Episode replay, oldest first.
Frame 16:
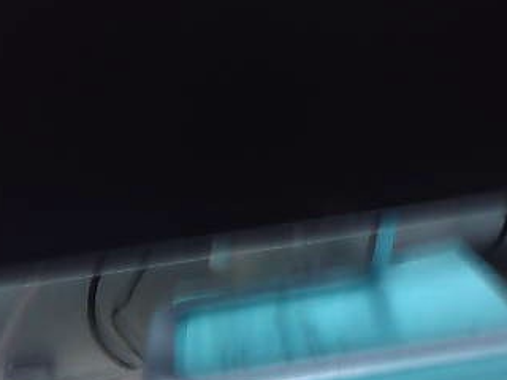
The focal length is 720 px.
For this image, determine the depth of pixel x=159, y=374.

48.9 centimetres

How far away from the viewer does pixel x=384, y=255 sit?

62.0 centimetres

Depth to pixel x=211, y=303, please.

58.7 centimetres

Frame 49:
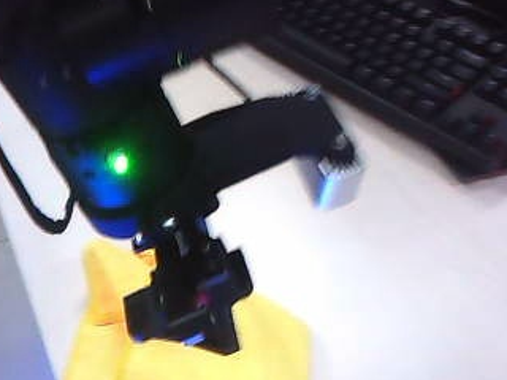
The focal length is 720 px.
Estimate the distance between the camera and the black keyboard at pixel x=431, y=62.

68.9 centimetres

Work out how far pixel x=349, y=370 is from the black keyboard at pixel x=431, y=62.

33.0 centimetres

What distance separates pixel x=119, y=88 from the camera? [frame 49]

29.1 centimetres

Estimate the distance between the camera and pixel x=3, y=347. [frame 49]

153.8 centimetres

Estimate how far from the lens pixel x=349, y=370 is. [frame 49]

49.7 centimetres

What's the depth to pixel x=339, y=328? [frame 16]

52.7 centimetres

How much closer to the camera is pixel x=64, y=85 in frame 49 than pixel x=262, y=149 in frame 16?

18.6 centimetres

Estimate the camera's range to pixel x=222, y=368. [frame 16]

49.1 centimetres

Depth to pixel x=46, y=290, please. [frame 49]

54.0 centimetres

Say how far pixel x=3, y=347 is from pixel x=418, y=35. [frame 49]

118.4 centimetres

